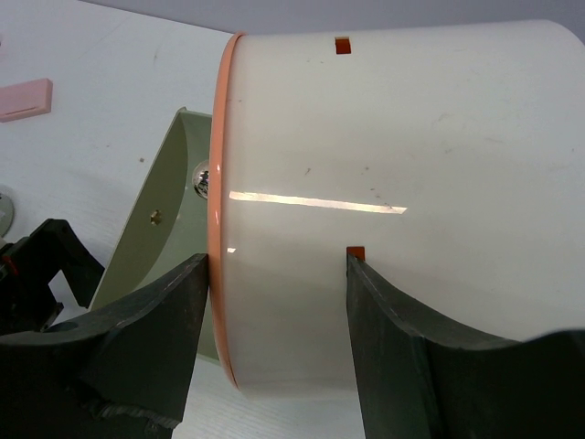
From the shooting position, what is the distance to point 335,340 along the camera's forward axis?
14.7 centimetres

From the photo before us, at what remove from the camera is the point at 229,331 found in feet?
0.48

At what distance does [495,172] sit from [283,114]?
3.42 inches

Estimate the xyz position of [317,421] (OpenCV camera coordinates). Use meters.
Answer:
(0.024, 0.188, 0.341)

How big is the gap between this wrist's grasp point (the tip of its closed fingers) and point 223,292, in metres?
0.03

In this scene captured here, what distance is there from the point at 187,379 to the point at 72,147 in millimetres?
459

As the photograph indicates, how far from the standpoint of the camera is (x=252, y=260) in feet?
0.46

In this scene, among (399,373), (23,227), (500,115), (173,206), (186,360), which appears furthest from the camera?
(23,227)

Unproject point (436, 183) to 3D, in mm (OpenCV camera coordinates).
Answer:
(56, -16, 138)

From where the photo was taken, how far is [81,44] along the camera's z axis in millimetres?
524

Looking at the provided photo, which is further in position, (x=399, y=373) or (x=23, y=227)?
(x=23, y=227)

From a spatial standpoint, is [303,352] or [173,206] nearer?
[303,352]

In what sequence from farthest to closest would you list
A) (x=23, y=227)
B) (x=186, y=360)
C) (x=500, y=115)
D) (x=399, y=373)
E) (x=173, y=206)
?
(x=23, y=227) > (x=173, y=206) > (x=500, y=115) > (x=186, y=360) > (x=399, y=373)

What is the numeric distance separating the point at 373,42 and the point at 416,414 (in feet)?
0.49

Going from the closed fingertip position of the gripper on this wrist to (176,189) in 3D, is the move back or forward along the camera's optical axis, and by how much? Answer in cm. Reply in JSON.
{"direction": "forward", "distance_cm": 24.3}

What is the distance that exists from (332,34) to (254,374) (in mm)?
158

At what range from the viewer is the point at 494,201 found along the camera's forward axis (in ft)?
0.45

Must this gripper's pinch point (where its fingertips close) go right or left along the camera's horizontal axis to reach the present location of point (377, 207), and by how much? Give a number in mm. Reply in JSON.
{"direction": "right", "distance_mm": 39}

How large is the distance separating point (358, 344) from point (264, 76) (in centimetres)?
11.6

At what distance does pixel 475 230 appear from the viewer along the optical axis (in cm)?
13.7

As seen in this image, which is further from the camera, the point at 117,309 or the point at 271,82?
the point at 271,82

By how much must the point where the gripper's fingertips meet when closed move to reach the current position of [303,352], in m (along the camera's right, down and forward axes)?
(0.011, 0.037, 0.001)

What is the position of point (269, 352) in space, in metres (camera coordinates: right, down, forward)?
(-0.010, 0.054, 0.150)

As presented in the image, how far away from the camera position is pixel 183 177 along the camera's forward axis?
1.311 ft

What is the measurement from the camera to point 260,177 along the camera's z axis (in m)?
0.14

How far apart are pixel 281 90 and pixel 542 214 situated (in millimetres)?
115

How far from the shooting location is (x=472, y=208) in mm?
137
